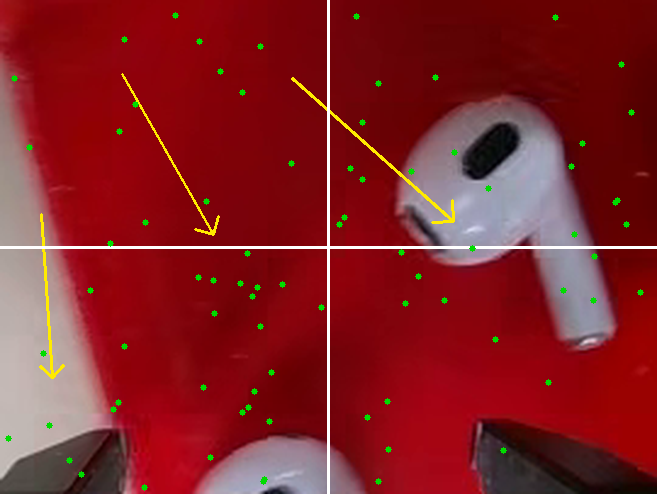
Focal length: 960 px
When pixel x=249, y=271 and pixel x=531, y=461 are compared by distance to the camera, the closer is pixel x=531, y=461.
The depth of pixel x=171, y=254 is 114 millimetres.
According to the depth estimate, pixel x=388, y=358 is 124 millimetres from the camera.
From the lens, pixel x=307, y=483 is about 109 millimetres away.
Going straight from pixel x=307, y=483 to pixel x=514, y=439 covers 24 millimetres.
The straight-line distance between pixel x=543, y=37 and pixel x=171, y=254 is 55 millimetres.
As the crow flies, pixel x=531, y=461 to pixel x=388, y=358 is 33 millimetres.
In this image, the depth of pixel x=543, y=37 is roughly 127 millimetres.
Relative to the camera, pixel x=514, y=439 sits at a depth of 103 millimetres.
